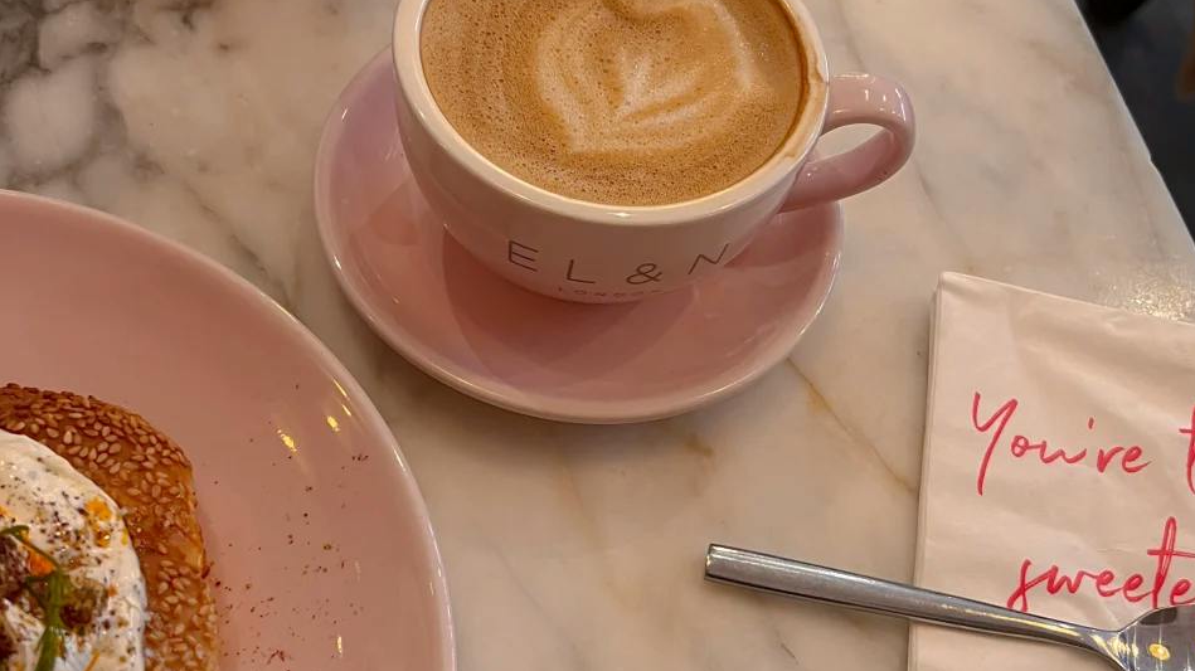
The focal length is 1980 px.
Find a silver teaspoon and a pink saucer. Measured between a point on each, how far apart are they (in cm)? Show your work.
Silver teaspoon: pixel (1140, 650), depth: about 46.3 cm
Pink saucer: pixel (538, 325), depth: about 50.3 cm
Offset across the image: about 16.0 cm
Depth offset = 50.3 - 46.3 = 4.0 cm
Straight-line distance = sqrt(offset across the image^2 + depth offset^2) = sqrt(16.0^2 + 4.0^2) = 16.5 cm
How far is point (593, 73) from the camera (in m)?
0.490
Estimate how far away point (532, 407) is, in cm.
48.0
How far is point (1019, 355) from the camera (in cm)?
51.4
